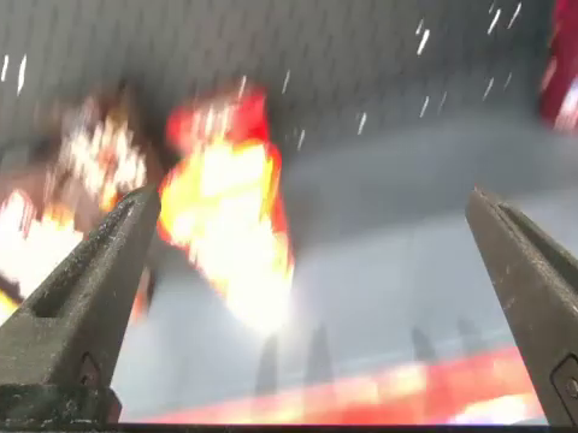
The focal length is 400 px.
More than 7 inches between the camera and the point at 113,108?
yes
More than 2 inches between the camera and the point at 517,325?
yes
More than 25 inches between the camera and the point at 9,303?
no
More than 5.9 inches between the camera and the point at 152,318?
yes
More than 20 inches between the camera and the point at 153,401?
no
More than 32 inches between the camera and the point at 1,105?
no
